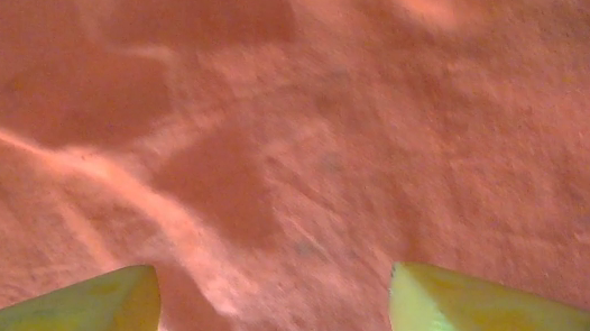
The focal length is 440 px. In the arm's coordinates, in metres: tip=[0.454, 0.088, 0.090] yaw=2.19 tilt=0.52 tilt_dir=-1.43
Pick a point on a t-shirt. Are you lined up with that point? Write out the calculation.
T-shirt: at (277, 95)
Going straight down, the gripper lands at: (365, 175)
Gap right in the image ≈ -0.033 m
Gap up in the image ≈ 0.027 m
Image right, in the arm's axes = (cos(yaw), sin(yaw)) = (cos(2.19), sin(2.19)) = (-0.580, 0.814)
Image up, in the arm's axes = (-sin(yaw), cos(yaw)) = (-0.814, -0.580)
Move = gap right × image right + gap up × image up = -0.033 × (-0.580, 0.814) + 0.027 × (-0.814, -0.580) = (-0.003, -0.043) m
Target = tip + move = (0.454, 0.088) + (-0.003, -0.043) = (0.451, 0.045) m
Distance to move = √((-0.003)² + (-0.043)²) = 0.043 m
Lined up (within 0.02 m)? 0.043 ≥ 0.02, so no
